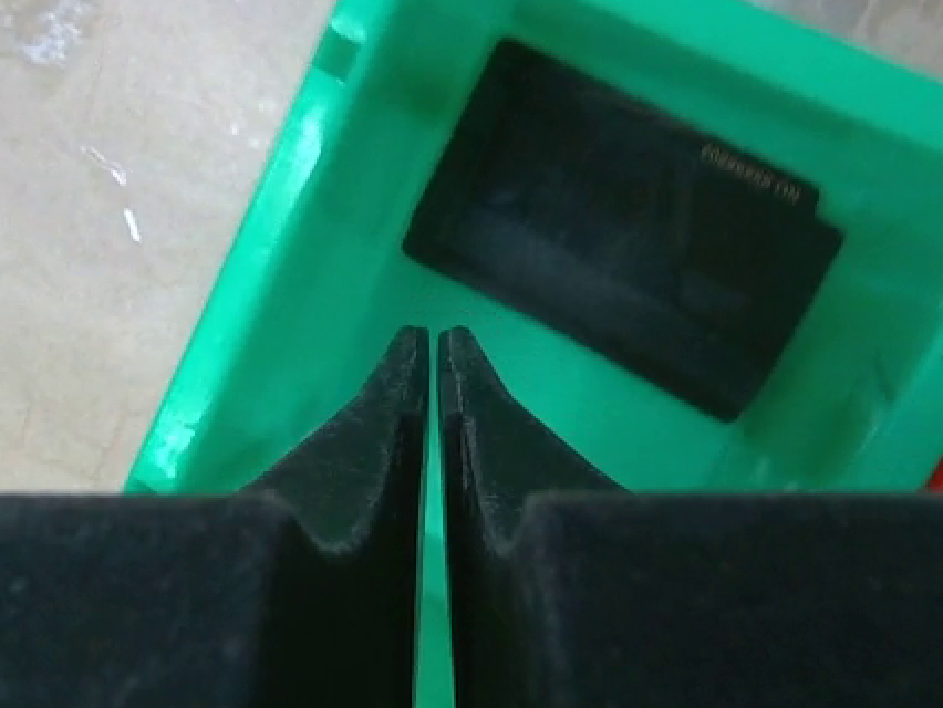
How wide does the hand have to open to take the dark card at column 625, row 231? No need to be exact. Around 6 cm, I'd say.
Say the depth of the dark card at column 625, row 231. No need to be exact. Estimated at 21 cm.
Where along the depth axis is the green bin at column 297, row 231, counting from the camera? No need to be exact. Roughly 15 cm.
